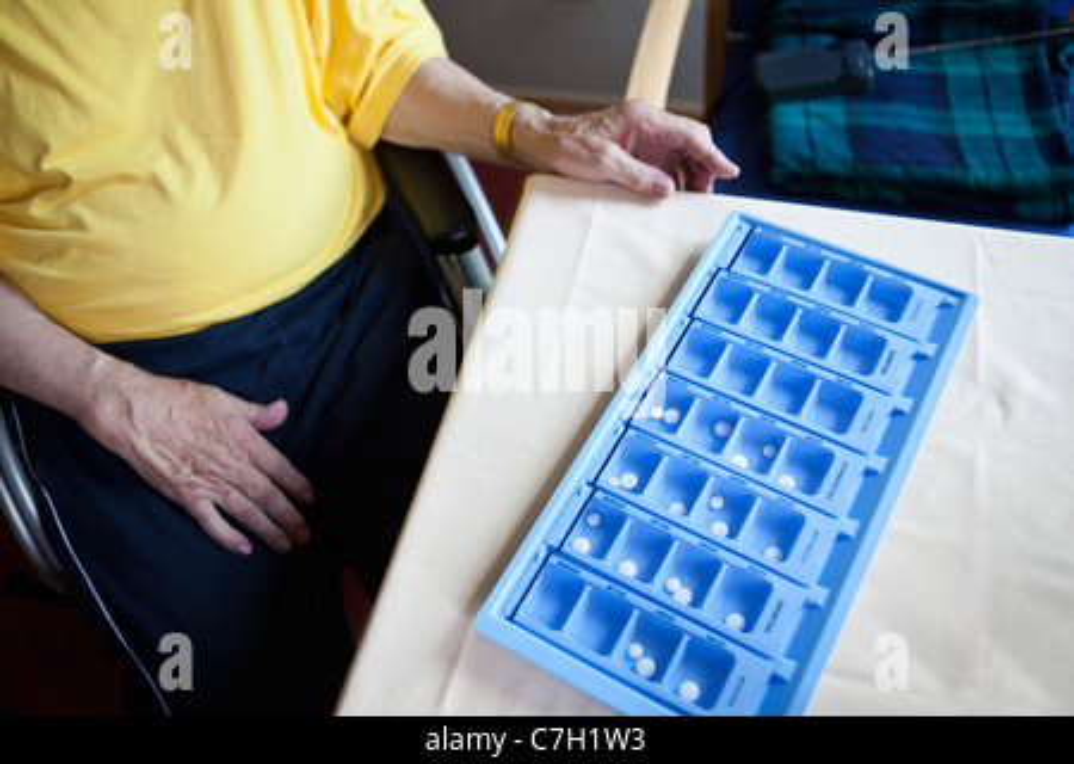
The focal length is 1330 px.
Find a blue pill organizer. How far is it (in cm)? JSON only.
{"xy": [736, 483], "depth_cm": 79.3}
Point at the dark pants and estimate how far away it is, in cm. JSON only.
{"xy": [323, 438], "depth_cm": 106.0}
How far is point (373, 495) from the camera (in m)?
1.047
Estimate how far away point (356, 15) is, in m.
1.027
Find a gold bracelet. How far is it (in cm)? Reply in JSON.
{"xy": [507, 130], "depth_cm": 102.0}
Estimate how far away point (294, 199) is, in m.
1.026
